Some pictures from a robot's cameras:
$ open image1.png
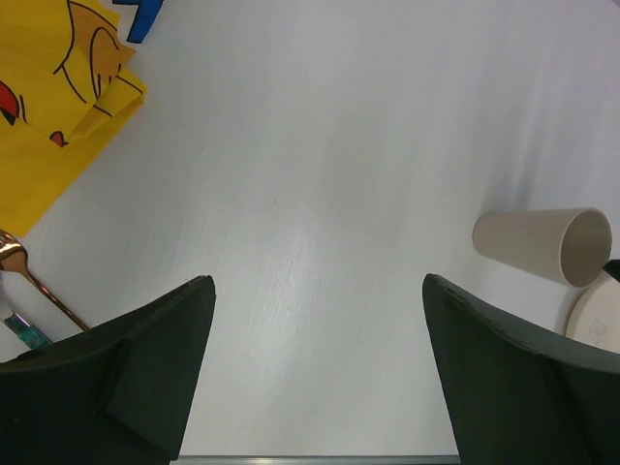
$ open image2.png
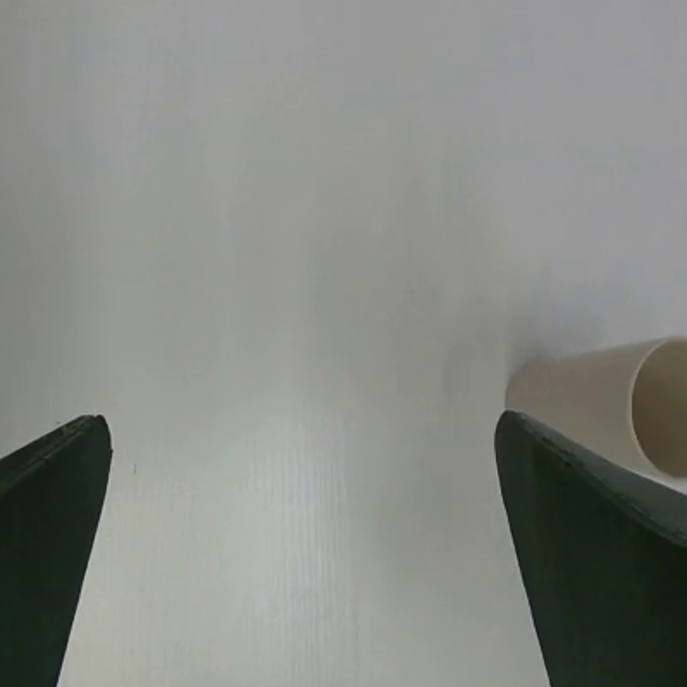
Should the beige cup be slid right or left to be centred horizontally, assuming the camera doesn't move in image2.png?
Left.

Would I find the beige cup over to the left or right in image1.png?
Right.

